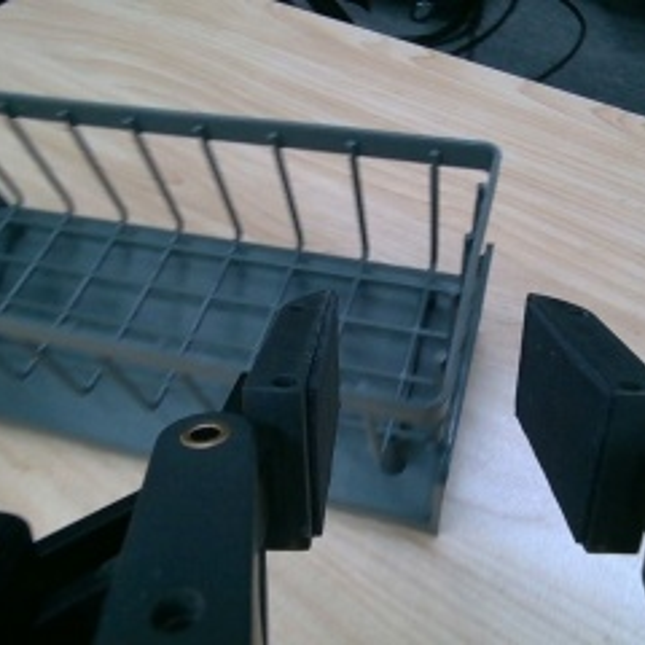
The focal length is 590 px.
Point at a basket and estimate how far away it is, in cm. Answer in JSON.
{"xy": [68, 243], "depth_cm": 25.5}
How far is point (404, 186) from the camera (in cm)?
31.2
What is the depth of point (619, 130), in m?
0.33
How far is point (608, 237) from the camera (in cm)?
28.4
